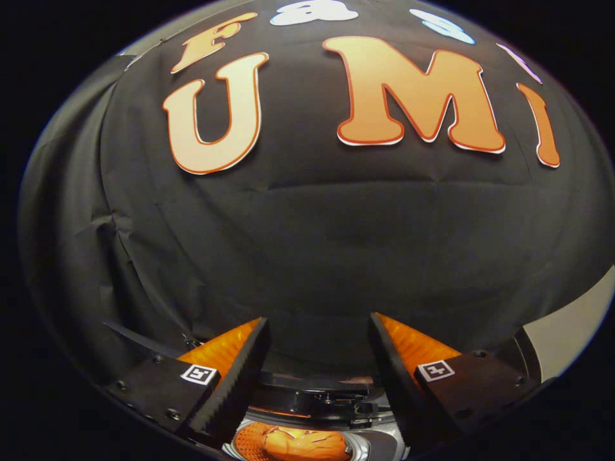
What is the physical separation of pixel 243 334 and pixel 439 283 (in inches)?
16.84

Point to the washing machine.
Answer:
(314, 400)

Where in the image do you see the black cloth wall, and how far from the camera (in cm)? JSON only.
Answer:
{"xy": [314, 243], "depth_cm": 40.9}

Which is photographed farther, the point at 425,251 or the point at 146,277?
the point at 146,277

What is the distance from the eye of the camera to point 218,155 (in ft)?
1.251

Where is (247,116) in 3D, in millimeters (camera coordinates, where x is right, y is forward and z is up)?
(-118, 335, 250)

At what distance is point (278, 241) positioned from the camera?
42.7cm

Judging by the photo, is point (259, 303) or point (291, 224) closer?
point (291, 224)

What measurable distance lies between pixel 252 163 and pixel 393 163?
0.835 feet

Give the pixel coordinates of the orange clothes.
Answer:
(302, 443)

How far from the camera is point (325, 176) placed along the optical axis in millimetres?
353

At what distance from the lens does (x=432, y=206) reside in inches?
12.85

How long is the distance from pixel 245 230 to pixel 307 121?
28.0cm

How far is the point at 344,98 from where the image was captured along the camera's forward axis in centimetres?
28.6

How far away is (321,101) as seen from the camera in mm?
298

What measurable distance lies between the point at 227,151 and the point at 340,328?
0.554 m

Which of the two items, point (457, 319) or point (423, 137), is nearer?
point (423, 137)

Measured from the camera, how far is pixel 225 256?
19.06 inches

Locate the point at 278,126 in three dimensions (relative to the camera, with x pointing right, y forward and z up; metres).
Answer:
(-0.054, 0.333, 0.215)

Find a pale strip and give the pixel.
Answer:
(571,326)

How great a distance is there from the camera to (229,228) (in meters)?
0.446
